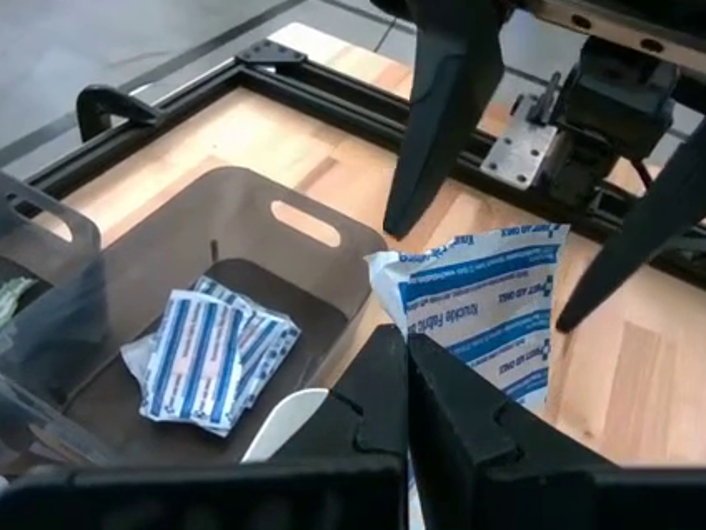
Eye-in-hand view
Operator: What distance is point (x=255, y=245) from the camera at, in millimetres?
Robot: 398 millimetres.
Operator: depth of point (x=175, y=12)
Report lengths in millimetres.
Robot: 2213 millimetres.
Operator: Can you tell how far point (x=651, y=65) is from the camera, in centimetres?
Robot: 38.6 centimetres.
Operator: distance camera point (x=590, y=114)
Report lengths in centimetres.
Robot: 42.7 centimetres.
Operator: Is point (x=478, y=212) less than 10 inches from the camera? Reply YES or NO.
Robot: NO.
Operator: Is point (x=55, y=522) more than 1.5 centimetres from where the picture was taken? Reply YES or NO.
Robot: YES.
